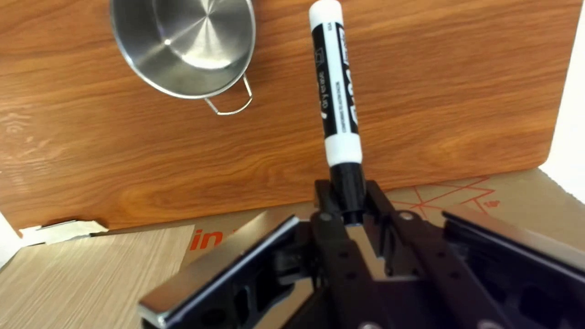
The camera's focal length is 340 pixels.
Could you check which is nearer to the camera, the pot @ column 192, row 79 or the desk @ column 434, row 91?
pot
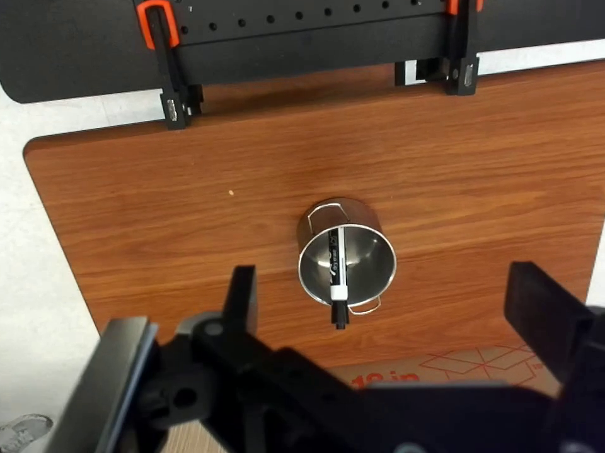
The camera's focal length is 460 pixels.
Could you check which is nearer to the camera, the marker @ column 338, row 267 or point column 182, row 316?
marker @ column 338, row 267
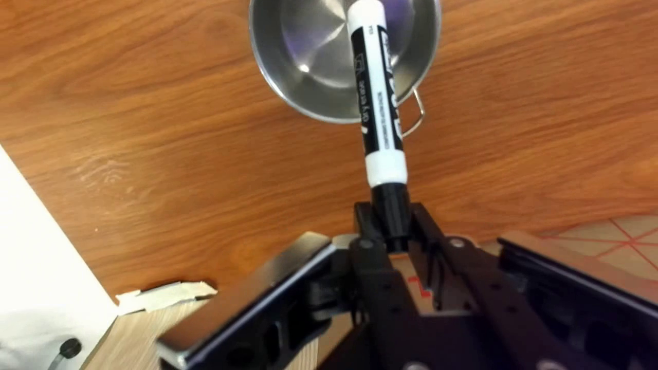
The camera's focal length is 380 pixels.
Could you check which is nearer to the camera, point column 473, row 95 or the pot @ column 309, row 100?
pot @ column 309, row 100
